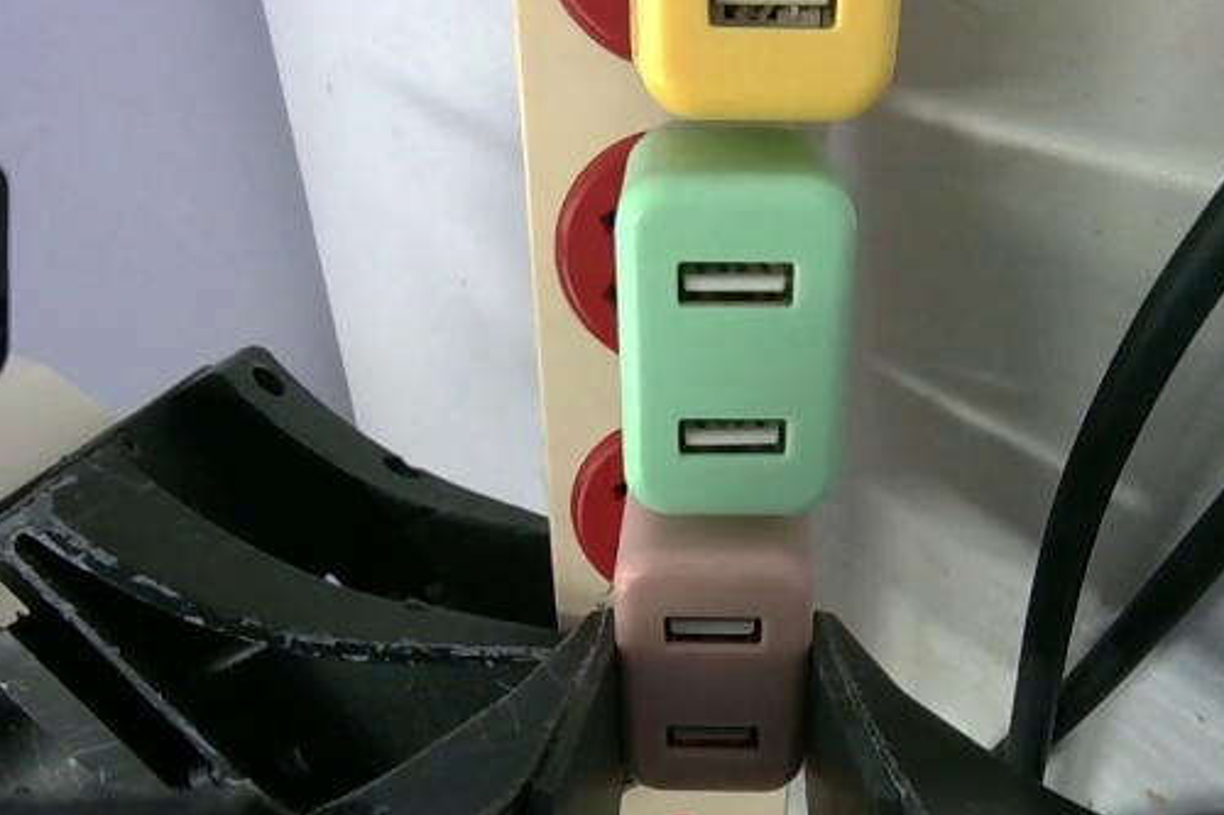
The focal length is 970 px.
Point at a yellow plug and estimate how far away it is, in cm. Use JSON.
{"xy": [767, 20], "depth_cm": 9.5}
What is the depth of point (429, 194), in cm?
34.4
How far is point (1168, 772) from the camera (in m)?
0.155
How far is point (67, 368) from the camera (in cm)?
49.3
